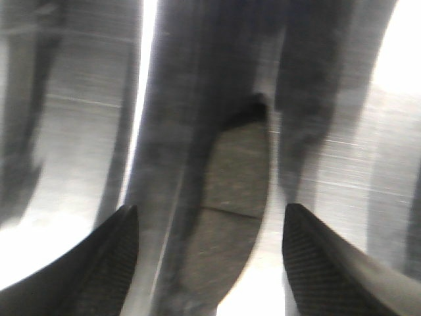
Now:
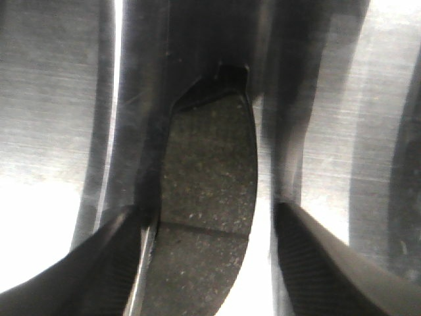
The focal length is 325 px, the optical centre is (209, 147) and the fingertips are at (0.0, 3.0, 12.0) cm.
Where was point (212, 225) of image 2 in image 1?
[242, 210]
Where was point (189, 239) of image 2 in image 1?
[223, 219]
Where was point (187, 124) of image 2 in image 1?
[228, 138]
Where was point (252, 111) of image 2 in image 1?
[268, 134]
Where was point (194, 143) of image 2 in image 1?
[231, 151]
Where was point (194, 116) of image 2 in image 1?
[233, 133]
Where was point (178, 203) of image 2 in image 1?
[216, 193]
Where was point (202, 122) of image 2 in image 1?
[239, 137]
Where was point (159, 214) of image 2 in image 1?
[201, 201]
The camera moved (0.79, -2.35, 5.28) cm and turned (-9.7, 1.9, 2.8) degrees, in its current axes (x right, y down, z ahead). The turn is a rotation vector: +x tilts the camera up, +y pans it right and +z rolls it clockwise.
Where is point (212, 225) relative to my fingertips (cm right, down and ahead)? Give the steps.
Match in image 1: (242, 210)
Lens distortion: small
With the camera's turn undone = (242, 210) rotated by (9.7, -1.9, -2.8) degrees = (232, 153)
Disparity in y = 153 - 225 = -72 px
Pixels from centre = 153 - 147 = 6 px
Depth = (focal length · move down - pixels from centre · move ahead) / disparity = (325 · (-2.35) - 6 · 5.28) / (-72) = (-763.75 - 31.68) / (-72) = -795.43 / (-72) = 11.0 cm
Right of the camera = (x - centre x) · depth / focal length = (212 - 209) · 11.0 / 325 = 0.1 cm
Down from the camera = (y - centre y) · depth / focal length = (225 - 147) · 11.0 / 325 = 2.6 cm
Offset = (right, down, depth) - fingertips = (0.1, 2.6, 11.0) - (0.0, 3.0, 12.0) = (0.1, -0.4, -1.0) cm
Between the fingers? yes
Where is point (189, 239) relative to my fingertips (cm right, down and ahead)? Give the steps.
Match in image 1: (223, 219)
Lens distortion: small
With the camera's turn undone = (223, 219) rotated by (9.7, -1.9, -2.8) degrees = (214, 162)
Disparity in y = 162 - 239 = -77 px
Pixels from centre = 162 - 147 = 15 px
Depth = (focal length · move down - pixels from centre · move ahead) / disparity = (325 · (-2.35) - 15 · 5.28) / (-77) = (-763.75 - 79.2) / (-77) = -842.95 / (-77) = 10.9 cm
Right of the camera = (x - centre x) · depth / focal length = (189 - 209) · 10.9 / 325 = -0.7 cm
Down from the camera = (y - centre y) · depth / focal length = (239 - 147) · 10.9 / 325 = 3.1 cm
Offset = (right, down, depth) - fingertips = (-0.7, 3.1, 10.9) - (0.0, 3.0, 12.0) = (-0.7, 0.1, -1.1) cm
Between the fingers? yes
